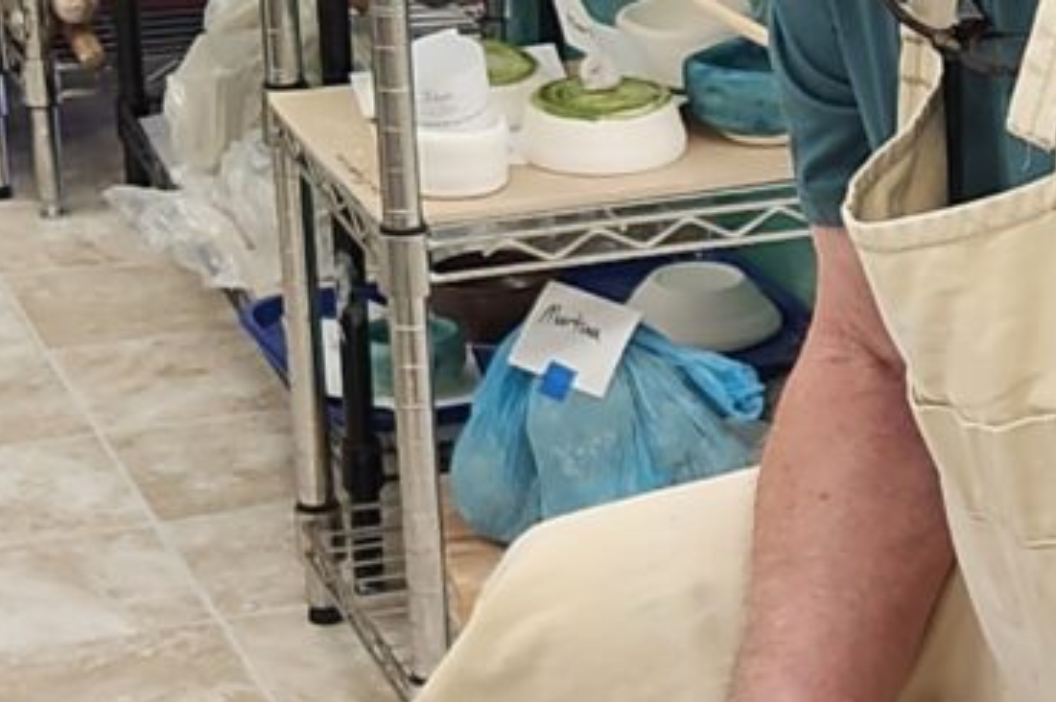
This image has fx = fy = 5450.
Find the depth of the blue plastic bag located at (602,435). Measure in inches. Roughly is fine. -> 184 inches.
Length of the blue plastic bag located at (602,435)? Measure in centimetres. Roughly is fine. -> 28 centimetres.
